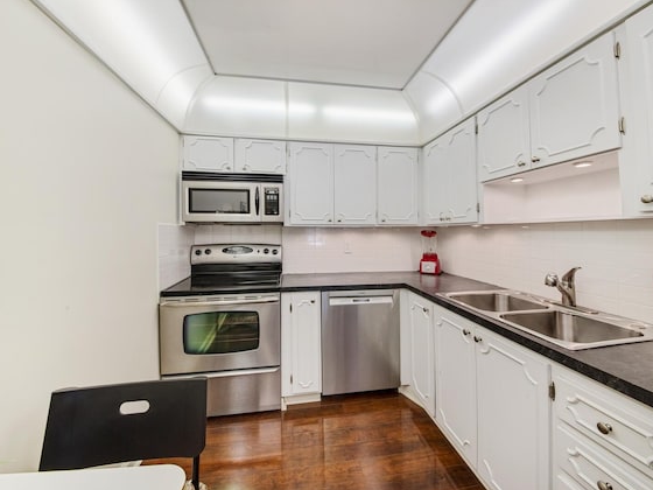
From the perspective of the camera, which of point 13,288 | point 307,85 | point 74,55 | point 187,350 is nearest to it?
point 13,288

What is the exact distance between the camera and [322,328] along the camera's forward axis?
2.30m

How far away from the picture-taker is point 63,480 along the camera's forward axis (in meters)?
0.58

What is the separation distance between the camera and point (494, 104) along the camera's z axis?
1.82 m

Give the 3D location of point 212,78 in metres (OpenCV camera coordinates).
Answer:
(-0.93, -1.36, 2.40)

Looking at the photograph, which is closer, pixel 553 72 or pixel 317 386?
pixel 553 72

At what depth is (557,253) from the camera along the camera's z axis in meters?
1.72

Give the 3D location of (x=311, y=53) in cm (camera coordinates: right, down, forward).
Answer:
(-11, -140, 214)

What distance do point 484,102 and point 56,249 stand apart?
94.4 inches

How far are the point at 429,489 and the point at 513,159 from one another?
185cm

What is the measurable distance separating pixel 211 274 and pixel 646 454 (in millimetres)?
2702

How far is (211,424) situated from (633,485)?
2.22 meters

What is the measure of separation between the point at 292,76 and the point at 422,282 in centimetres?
203

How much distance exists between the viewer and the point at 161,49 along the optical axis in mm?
1791

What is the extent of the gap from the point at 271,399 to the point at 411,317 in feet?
4.11

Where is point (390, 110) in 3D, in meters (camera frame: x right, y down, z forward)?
(0.59, -1.25, 2.71)

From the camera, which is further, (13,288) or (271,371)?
(271,371)

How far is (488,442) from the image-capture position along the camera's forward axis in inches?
55.3

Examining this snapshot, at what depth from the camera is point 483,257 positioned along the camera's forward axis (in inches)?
93.7

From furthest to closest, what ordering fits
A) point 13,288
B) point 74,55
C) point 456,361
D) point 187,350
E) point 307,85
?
point 307,85
point 187,350
point 456,361
point 74,55
point 13,288

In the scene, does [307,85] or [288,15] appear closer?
[288,15]

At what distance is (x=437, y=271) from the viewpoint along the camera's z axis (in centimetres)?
283

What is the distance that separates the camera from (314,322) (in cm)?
229
